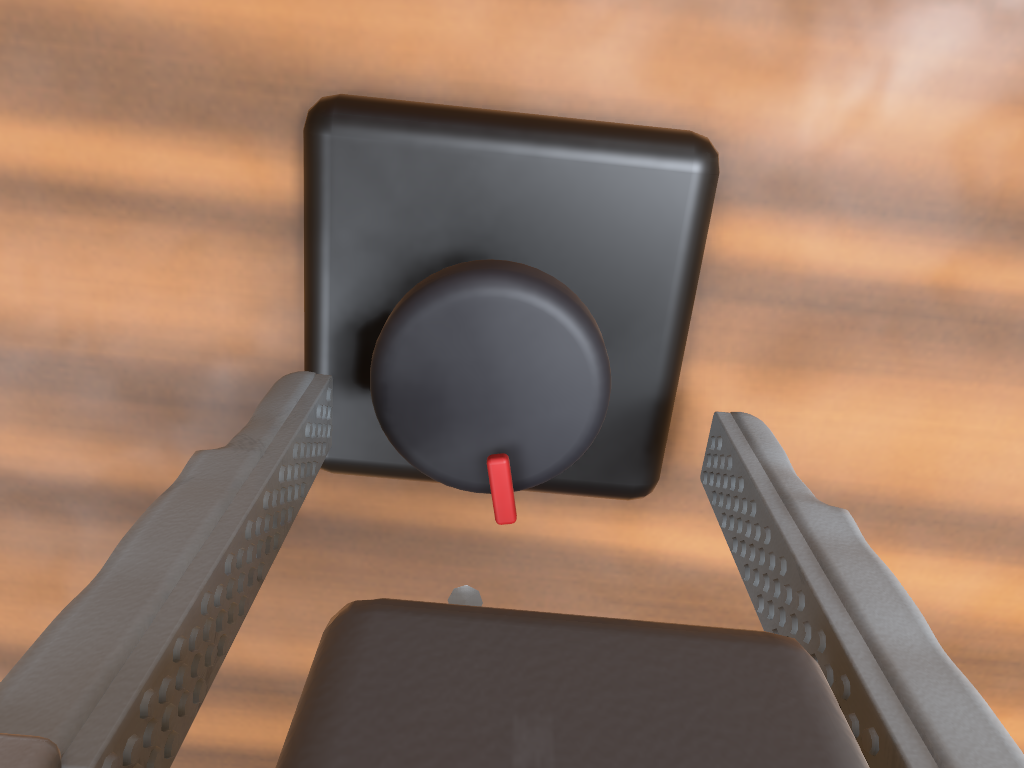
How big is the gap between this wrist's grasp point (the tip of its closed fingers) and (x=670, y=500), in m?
0.055

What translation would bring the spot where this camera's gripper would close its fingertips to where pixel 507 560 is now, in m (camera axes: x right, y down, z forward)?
(-0.003, 0.038, 0.041)

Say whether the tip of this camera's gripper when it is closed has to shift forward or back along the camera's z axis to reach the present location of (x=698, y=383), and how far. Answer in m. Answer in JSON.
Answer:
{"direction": "forward", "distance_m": 0.021}

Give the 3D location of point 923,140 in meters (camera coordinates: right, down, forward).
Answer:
(0.088, -0.052, 0.167)

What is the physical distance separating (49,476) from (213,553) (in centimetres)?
12.5

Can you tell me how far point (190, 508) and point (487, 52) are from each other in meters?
0.108

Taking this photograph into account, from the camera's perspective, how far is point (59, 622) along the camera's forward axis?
89mm

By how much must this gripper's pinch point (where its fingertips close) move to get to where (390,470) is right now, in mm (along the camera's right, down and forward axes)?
(-31, 12, 21)

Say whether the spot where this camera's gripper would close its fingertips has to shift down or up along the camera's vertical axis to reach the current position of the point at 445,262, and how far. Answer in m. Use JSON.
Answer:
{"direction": "up", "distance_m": 0.036}

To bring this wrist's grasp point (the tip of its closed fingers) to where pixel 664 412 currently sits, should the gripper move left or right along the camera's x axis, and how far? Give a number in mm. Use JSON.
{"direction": "right", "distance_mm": 34}

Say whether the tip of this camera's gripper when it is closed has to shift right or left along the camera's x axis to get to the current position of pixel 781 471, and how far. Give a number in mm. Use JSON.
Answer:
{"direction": "right", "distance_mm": 47}

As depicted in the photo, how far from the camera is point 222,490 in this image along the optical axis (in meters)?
0.117

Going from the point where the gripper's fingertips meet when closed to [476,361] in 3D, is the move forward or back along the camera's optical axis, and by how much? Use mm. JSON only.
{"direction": "back", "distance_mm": 32}

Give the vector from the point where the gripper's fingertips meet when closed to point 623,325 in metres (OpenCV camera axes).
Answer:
(0.023, -0.023, 0.006)

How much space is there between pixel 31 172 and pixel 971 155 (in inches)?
8.07

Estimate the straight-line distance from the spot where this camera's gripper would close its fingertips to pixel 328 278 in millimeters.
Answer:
53

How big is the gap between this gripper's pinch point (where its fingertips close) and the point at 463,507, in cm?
4.4

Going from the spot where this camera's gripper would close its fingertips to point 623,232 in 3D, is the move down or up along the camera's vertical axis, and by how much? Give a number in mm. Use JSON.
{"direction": "up", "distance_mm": 42}

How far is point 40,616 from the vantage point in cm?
21.8

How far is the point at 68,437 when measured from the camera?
19.7 centimetres
